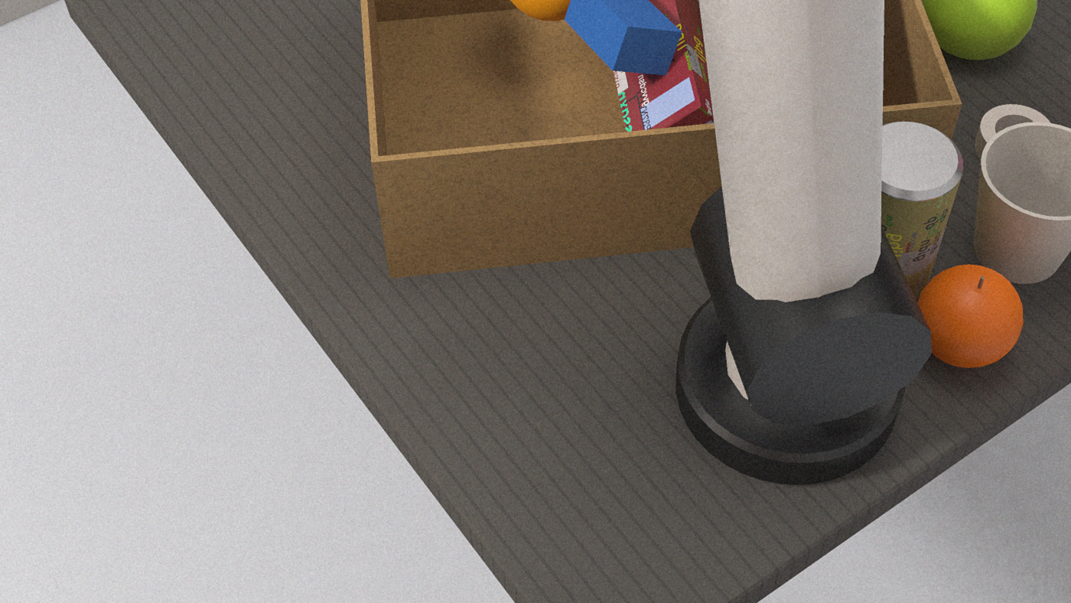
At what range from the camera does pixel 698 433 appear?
943mm

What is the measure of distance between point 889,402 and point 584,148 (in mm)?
248

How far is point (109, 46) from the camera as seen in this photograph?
3.878 ft

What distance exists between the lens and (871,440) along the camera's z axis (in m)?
0.917

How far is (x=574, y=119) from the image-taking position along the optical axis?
1.121 m

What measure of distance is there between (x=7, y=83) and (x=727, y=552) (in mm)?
1671

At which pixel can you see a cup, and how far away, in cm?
(1032, 186), 103.4 cm

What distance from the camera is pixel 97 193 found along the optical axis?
2.098 m

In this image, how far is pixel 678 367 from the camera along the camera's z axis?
3.121 ft

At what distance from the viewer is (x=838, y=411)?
890 millimetres

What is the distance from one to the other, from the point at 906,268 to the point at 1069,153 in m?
0.144

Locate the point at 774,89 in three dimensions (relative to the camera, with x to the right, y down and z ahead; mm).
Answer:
(110, -97, 686)

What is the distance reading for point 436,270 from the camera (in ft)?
3.403

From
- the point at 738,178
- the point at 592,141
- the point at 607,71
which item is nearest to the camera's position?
the point at 738,178

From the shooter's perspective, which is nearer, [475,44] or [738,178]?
[738,178]

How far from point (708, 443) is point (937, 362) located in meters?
0.171

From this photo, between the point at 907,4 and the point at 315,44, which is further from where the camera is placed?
the point at 315,44

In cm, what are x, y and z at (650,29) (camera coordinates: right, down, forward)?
(7.6, -17.9, 98.5)
